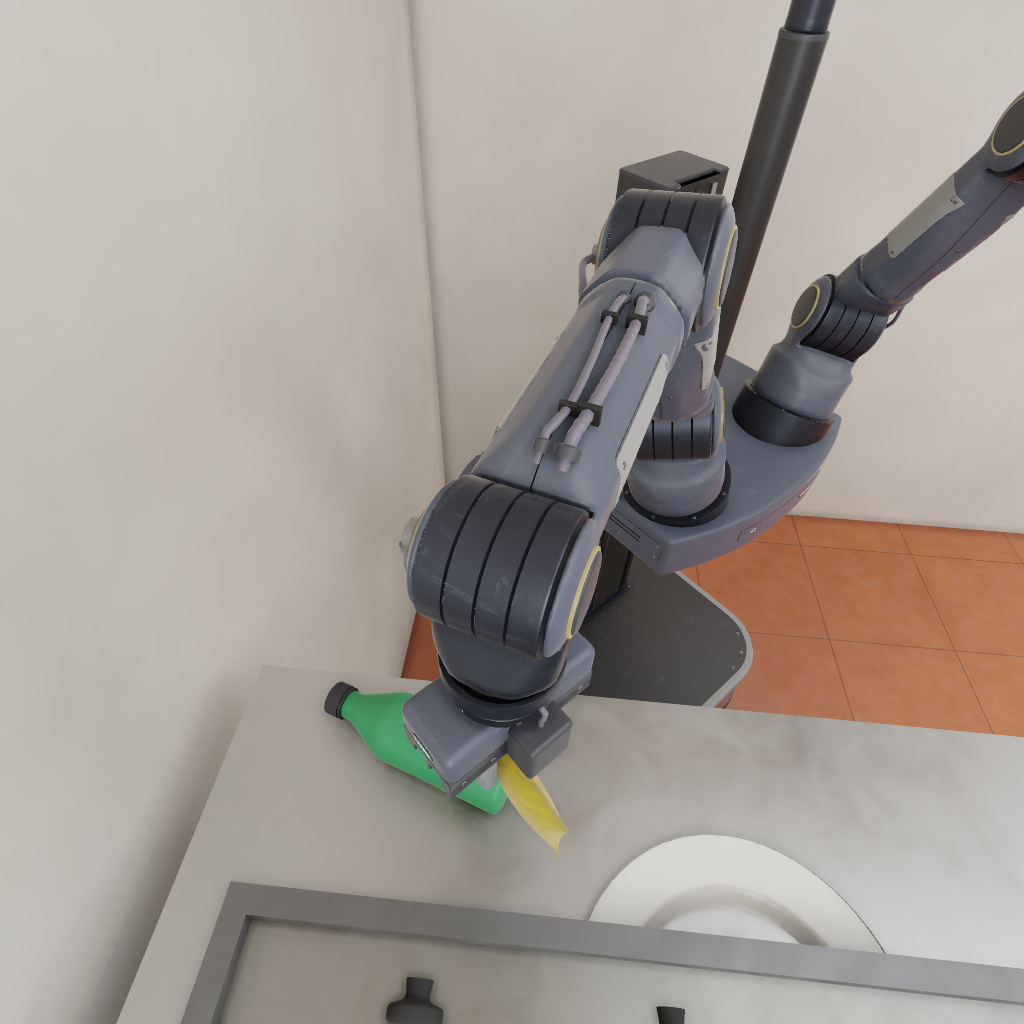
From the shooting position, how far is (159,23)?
1.617ft

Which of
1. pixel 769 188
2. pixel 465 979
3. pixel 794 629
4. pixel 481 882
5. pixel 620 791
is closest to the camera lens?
pixel 465 979

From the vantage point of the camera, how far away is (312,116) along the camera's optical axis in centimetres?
80.0

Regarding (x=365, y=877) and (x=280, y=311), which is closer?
(x=365, y=877)

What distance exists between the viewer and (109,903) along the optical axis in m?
0.52

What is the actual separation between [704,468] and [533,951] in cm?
57.7

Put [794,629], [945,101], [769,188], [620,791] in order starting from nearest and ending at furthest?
[620,791]
[769,188]
[945,101]
[794,629]

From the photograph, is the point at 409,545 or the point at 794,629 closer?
the point at 409,545

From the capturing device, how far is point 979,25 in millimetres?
1151

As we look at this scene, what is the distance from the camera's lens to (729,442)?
39.72 inches

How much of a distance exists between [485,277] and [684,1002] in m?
1.52

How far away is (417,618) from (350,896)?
1.35 m

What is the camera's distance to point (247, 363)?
68.2cm

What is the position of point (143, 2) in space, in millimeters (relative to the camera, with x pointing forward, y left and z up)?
(473, 285, 395)

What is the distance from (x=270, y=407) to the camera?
29.45 inches

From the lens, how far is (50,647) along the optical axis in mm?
434

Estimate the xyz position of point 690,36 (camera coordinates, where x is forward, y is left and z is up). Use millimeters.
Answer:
(1201, -351, 935)

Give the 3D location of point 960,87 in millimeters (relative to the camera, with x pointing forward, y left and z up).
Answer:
(1221, -897, 849)

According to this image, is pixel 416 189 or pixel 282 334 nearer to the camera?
pixel 282 334

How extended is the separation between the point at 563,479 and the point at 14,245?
37.9 cm

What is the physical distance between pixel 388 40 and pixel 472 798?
124.8 cm

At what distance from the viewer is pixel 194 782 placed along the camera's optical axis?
643mm

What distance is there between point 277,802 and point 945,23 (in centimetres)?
168.2
